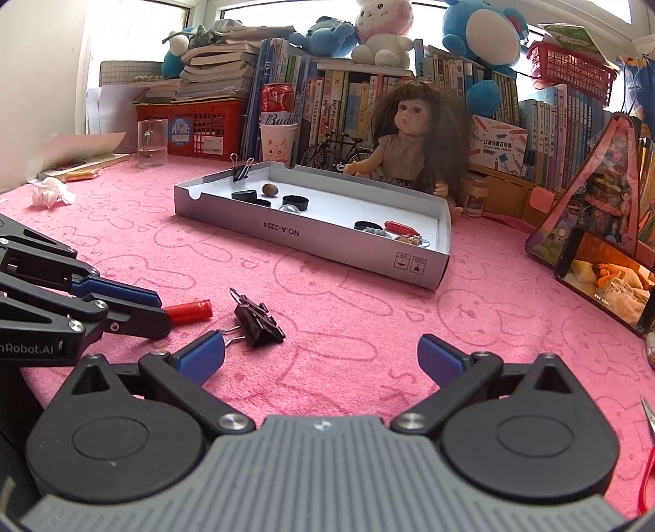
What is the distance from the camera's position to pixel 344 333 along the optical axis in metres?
0.20

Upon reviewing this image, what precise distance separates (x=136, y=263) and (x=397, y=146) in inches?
17.63

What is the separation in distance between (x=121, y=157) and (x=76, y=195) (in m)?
0.27

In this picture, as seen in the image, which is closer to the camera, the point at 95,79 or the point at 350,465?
the point at 350,465

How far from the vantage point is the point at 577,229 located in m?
0.30

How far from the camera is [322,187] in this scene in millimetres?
495

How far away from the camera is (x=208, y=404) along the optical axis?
0.200 ft

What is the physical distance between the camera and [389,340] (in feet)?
0.64

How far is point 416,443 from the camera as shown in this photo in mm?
49

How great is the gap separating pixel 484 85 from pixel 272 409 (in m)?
0.63

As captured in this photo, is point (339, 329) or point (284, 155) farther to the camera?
point (284, 155)

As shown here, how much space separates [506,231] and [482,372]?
1.622 ft

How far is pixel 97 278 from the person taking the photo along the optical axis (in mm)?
142

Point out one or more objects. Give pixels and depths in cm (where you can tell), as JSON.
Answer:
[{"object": "binder clip", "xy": [257, 323], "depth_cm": 17.5}, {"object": "crumpled tissue", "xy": [51, 192]}, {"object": "red basket", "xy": [204, 129], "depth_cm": 66.5}]

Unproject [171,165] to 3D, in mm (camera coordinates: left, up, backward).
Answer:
(341, 215, -600)

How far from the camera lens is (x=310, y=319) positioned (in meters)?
0.21

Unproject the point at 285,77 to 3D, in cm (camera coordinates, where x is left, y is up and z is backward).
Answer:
(8.6, 41.2, -59.7)
